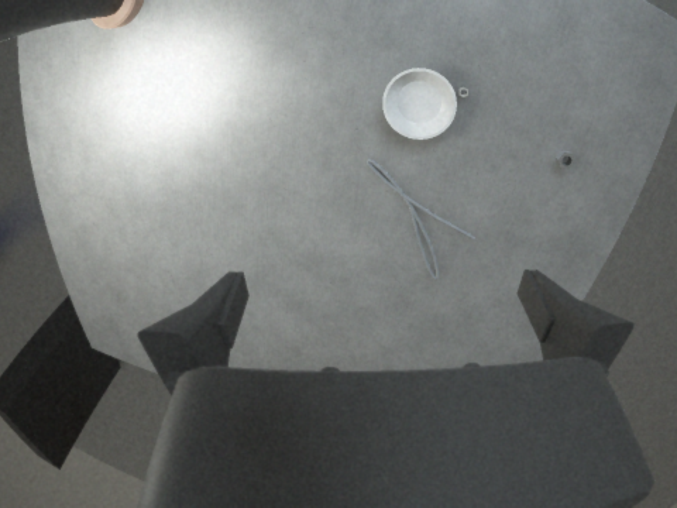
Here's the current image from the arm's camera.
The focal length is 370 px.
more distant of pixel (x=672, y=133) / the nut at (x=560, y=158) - pixel (x=672, y=133)
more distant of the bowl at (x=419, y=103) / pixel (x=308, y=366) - pixel (x=308, y=366)
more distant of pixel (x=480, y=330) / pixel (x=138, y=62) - pixel (x=480, y=330)
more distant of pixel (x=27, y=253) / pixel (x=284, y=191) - pixel (x=27, y=253)
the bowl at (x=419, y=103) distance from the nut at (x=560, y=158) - 17 cm
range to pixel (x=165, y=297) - 60 cm
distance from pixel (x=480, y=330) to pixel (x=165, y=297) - 52 cm
